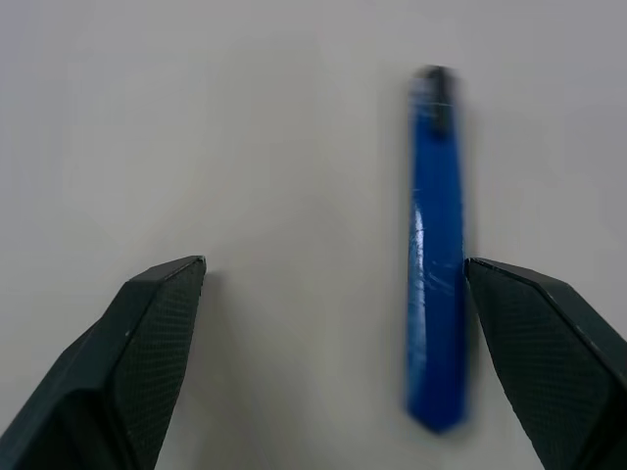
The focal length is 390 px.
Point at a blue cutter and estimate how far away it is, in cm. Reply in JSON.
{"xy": [435, 265], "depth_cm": 9.9}
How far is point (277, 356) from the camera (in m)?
0.10
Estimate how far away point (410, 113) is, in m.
0.11
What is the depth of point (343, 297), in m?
0.10
